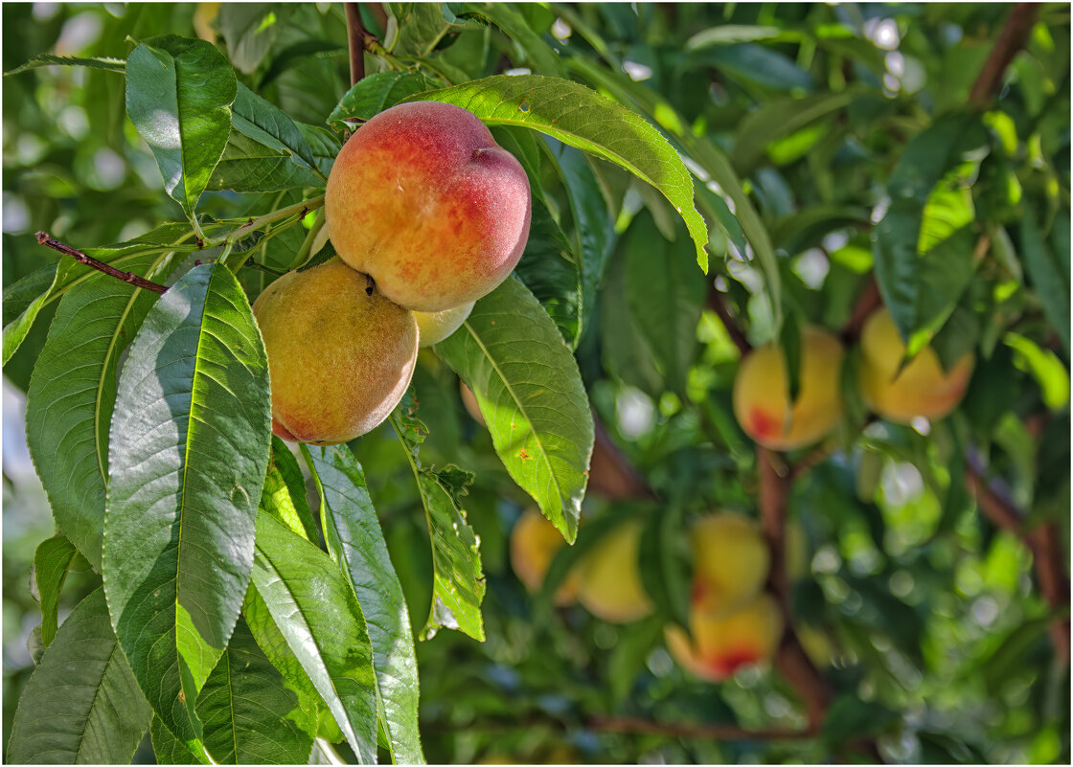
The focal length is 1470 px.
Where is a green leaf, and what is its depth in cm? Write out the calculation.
Pixel: (186, 487)
Edge pixels: (164, 723), (207, 264)
Size in pixels = √((207 - 164)² + (723 - 264)²) = 461 px
Physical size ≈ 13.5 cm
Distance = focal length · physical size / size in pixels = 1470 · 13.5 / 461 = 43.0 cm
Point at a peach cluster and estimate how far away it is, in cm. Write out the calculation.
Pixel: (392, 266)
Edge pixels: (288, 437), (479, 122)
Size in pixels = √((479 - 288)² + (437 - 122)²) = 368 px
Physical size ≈ 12.3 cm
Distance = focal length · physical size / size in pixels = 1470 · 12.3 / 368 = 49.1 cm
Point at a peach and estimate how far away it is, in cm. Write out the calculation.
Pixel: (427, 206)
Edge pixels: (360, 126), (496, 285)
Size in pixels = √((496 - 360)² + (285 - 126)²) = 209 px
Physical size ≈ 6.9 cm
Distance = focal length · physical size / size in pixels = 1470 · 6.9 / 209 = 48.5 cm
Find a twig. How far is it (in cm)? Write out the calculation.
Pixel: (99, 264)
Edge pixels: (35, 235), (163, 292)
Size in pixels = √((163 - 35)² + (292 - 235)²) = 140 px
Physical size ≈ 4.5 cm
Distance = focal length · physical size / size in pixels = 1470 · 4.5 / 140 = 47.2 cm
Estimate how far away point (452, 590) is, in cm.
57.6
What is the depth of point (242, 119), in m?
0.50
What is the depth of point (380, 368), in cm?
49.7
